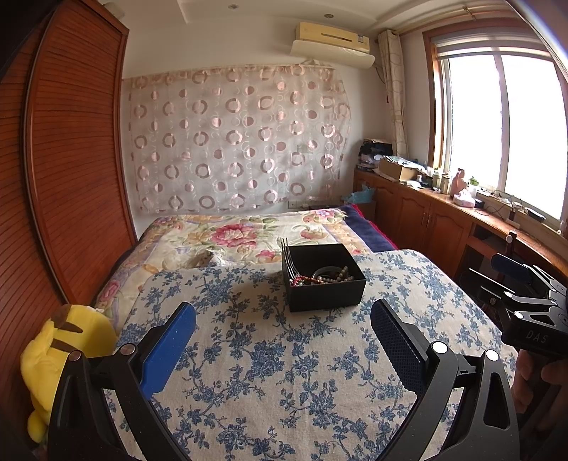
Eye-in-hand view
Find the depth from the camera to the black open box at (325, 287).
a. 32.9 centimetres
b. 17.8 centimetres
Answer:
a
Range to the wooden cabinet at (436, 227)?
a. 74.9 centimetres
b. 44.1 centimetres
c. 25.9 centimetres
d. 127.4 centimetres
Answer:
d
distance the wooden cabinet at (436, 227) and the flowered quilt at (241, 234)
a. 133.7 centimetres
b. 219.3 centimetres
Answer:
a
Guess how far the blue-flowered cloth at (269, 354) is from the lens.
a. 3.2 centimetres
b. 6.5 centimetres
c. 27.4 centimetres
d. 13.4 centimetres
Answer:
c
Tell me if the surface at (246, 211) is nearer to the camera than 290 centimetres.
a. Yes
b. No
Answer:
a
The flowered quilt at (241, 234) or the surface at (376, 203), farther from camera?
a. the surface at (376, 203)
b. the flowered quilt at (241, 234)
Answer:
a
